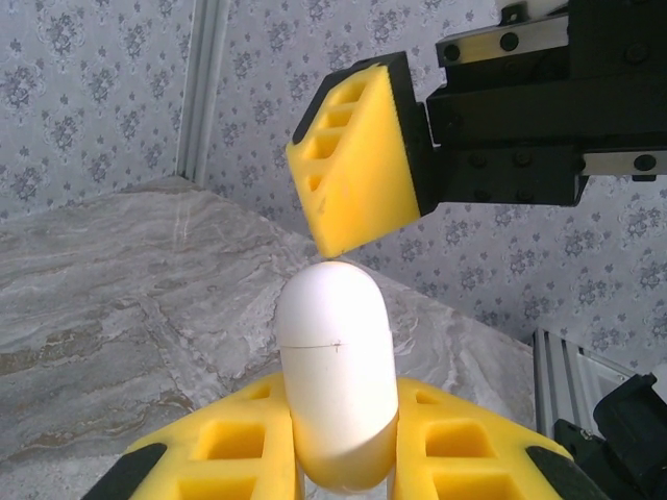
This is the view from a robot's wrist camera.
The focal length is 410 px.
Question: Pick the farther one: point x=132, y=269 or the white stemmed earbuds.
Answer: I can't see the white stemmed earbuds here.

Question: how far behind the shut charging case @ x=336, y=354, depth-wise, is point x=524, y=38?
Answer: 65mm

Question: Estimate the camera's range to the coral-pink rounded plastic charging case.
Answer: The camera can't see the coral-pink rounded plastic charging case from here.

